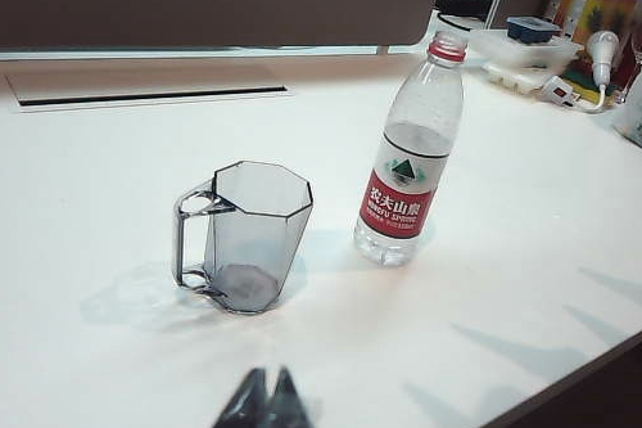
The distance from the fingertips to the bottle at pixel (425, 111) is 42 cm.
Measured left/right from the fingertips, the mug at pixel (260, 205) sits 5 cm left.
Only counting the approach direction, the mug at pixel (260, 205) is forward of the fingertip plane by 34 cm.
